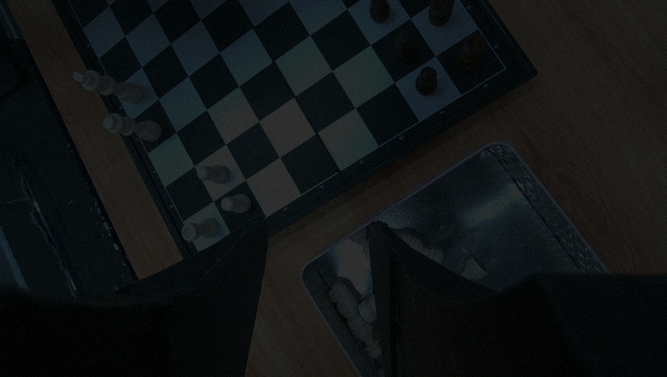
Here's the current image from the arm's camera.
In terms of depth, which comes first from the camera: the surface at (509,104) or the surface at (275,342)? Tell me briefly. I'd say the surface at (509,104).
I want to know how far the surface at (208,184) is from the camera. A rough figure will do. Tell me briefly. It's about 292 mm away.
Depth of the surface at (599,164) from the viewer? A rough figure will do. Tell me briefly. It's about 247 mm away.
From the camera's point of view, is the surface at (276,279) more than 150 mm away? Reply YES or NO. YES
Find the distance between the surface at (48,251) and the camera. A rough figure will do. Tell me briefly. The depth is 349 mm.
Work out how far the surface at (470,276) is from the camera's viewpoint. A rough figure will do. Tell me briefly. Its depth is about 252 mm.
